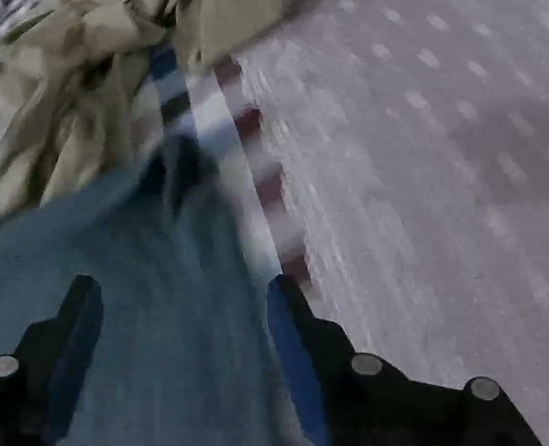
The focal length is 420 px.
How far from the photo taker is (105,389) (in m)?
0.20

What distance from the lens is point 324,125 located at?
22.3 centimetres

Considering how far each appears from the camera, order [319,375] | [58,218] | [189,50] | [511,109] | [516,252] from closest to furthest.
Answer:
1. [319,375]
2. [516,252]
3. [511,109]
4. [58,218]
5. [189,50]

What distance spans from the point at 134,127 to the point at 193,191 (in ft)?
0.28

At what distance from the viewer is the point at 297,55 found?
0.24 meters

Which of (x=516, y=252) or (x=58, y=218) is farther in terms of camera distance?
(x=58, y=218)

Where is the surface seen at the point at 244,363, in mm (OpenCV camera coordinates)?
(-12, 67, 191)

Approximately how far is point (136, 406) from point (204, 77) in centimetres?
21.4

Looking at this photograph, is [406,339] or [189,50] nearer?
[406,339]

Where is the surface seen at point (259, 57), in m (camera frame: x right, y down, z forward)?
(-0.007, -0.107, 0.256)

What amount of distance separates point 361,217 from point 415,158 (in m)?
0.04

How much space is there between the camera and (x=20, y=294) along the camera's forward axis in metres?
0.24

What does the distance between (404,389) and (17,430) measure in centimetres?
7.5

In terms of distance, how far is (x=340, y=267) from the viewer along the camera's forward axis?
0.19 m

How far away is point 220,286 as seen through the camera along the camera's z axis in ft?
0.71

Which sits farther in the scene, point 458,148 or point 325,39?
point 325,39

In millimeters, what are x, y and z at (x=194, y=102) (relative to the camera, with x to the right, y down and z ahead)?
(-53, -81, 270)

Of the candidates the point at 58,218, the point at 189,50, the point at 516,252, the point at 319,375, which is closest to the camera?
the point at 319,375

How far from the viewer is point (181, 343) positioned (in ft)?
0.67

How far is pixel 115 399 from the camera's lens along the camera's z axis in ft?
0.63

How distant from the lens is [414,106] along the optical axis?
0.21 m

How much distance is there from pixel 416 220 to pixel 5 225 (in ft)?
0.87

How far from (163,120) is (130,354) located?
15.9cm
